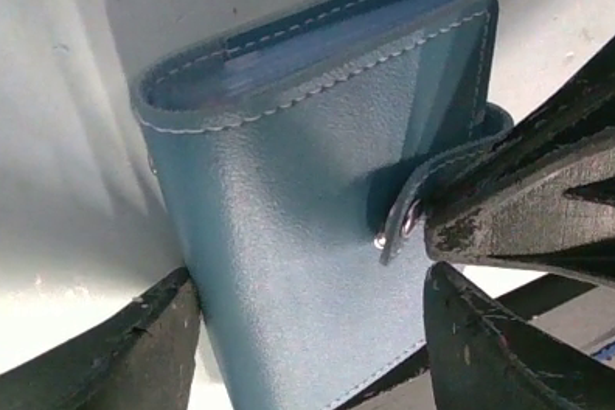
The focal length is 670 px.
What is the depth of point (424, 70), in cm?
12.9
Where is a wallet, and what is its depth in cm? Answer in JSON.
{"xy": [319, 114], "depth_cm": 11.9}
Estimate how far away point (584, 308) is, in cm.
28.0
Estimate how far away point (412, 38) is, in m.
0.123
